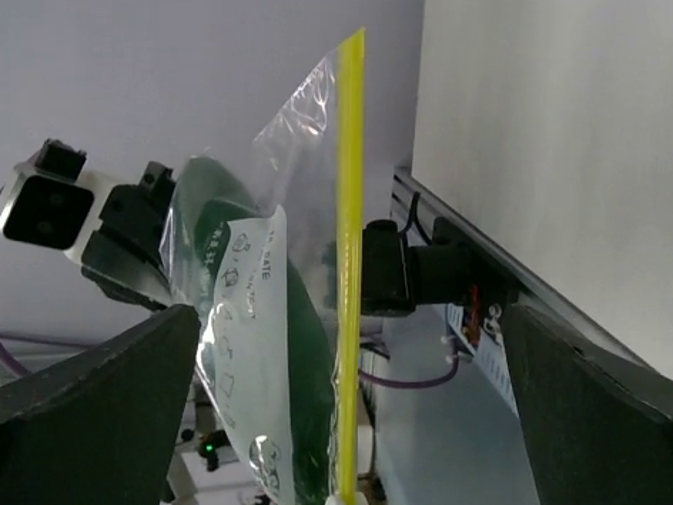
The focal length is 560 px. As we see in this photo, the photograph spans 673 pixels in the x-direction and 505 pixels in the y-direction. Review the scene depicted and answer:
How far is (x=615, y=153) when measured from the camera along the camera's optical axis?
0.360m

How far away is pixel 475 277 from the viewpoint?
0.566 meters

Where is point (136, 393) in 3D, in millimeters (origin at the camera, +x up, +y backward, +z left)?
(-26, -108, 38)

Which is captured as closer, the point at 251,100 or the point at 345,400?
the point at 345,400

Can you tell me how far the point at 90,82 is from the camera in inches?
29.17

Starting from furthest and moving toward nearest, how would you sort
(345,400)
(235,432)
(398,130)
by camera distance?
(398,130), (235,432), (345,400)

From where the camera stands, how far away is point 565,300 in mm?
429

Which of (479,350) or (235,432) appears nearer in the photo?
(235,432)

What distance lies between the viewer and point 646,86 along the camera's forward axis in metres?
0.328

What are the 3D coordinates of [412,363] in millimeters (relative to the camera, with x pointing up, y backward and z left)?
(-160, -812, -111)

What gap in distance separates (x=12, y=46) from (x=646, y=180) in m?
0.742

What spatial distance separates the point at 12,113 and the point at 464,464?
0.718 meters

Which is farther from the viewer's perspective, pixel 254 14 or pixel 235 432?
pixel 254 14

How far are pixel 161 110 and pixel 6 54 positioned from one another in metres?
0.196

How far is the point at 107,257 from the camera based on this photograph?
0.327 m

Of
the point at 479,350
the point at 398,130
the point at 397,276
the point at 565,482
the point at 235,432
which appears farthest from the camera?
the point at 398,130

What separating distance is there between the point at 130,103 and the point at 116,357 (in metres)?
0.732

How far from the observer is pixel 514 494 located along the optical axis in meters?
0.519

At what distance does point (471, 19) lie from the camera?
570mm

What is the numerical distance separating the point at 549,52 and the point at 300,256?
0.337 m

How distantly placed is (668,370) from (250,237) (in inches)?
10.48

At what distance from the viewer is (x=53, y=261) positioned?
2.722 ft

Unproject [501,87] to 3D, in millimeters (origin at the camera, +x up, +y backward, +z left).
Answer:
(155, -513, -155)
